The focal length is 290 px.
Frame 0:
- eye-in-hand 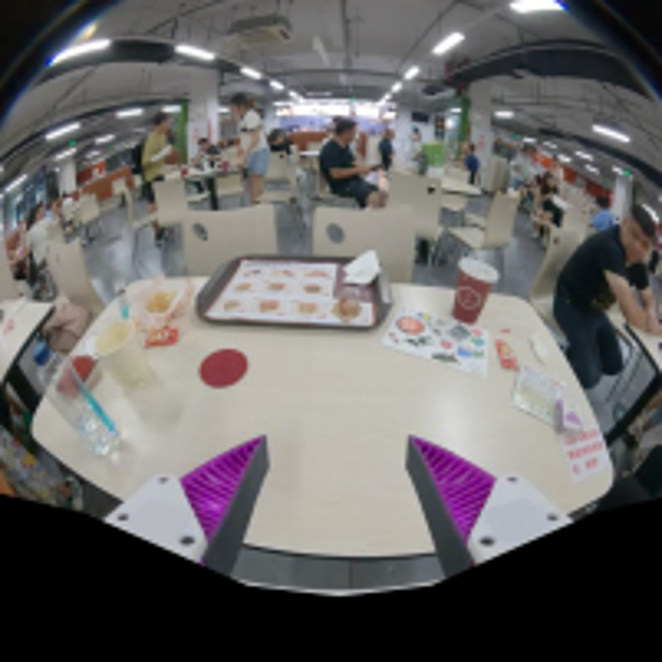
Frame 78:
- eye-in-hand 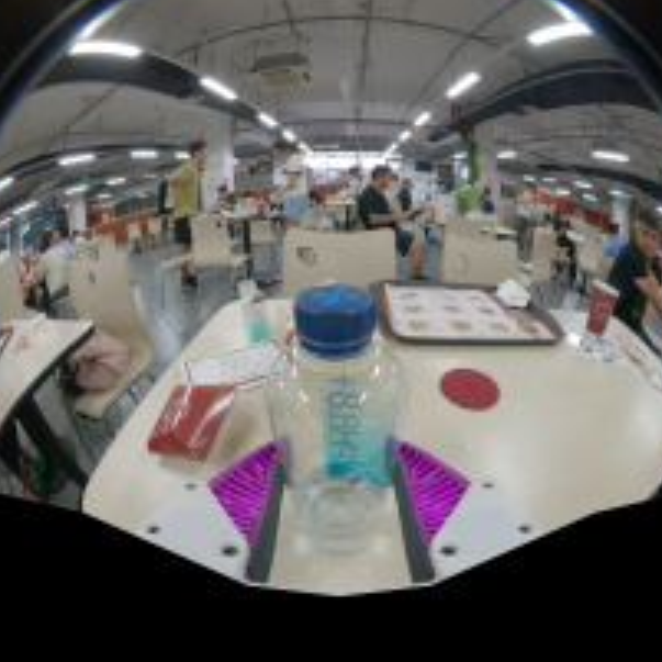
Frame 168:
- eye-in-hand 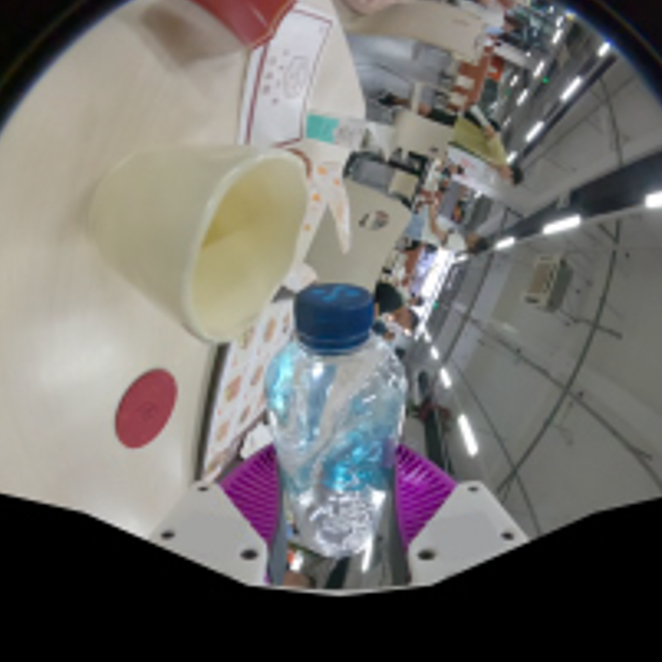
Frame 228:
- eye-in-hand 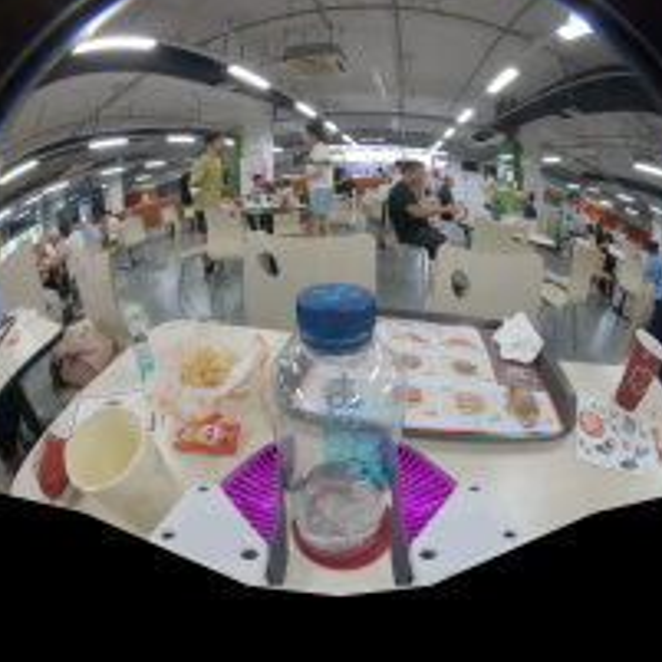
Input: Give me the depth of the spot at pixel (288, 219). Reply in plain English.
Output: It's about 308.3 centimeters away.
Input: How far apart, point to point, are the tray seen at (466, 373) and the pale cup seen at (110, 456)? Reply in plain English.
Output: Roughly 44.9 centimeters in a straight line.
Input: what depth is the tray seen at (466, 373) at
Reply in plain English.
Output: That's 37.7 centimeters.
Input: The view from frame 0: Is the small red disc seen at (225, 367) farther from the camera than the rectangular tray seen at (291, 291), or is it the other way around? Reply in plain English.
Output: Farther: the rectangular tray
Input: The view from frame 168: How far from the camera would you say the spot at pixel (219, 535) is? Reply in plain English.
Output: Roughly 6.3 centimeters.
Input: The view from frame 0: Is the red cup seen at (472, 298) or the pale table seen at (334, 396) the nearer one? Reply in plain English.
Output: It's the pale table.
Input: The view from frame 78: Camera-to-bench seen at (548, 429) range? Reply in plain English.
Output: Close to 27.4 centimeters.
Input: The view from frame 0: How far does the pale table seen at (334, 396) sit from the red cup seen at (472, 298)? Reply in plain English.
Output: Around 34.6 centimeters, point to point.
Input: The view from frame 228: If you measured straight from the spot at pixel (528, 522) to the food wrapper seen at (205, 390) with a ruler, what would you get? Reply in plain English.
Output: Just about 38.4 centimeters.
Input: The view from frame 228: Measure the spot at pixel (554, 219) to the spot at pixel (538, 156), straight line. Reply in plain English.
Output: About 155.2 centimeters, straight-line.
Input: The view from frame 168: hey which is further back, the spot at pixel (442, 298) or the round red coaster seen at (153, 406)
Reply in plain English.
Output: My answer is the spot at pixel (442, 298).
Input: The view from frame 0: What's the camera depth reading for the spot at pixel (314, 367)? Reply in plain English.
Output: About 48.7 centimeters.
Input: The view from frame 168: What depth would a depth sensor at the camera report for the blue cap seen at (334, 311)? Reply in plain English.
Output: Maybe 8.4 centimeters.
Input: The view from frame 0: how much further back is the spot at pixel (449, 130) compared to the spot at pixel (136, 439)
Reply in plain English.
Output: Depth difference is 480.2 centimeters.
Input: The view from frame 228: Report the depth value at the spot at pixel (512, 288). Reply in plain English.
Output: It's 61.1 centimeters away.
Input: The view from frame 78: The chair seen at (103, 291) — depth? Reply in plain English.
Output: The depth is 85.2 centimeters.
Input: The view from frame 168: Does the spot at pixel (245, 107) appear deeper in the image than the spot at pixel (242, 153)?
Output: Yes.
